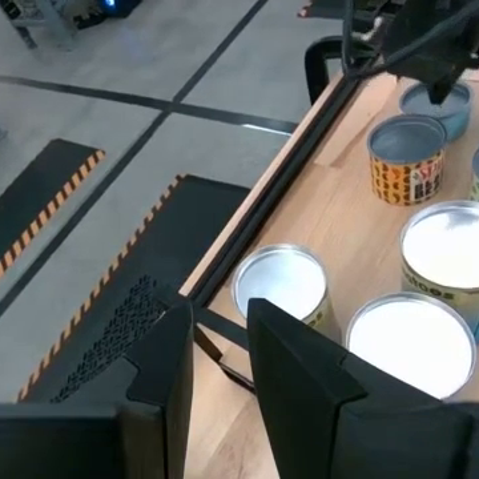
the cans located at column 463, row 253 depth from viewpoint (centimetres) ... 27.2
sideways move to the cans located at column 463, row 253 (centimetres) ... 17.1 to the right
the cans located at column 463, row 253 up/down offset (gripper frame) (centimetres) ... 4.3 down
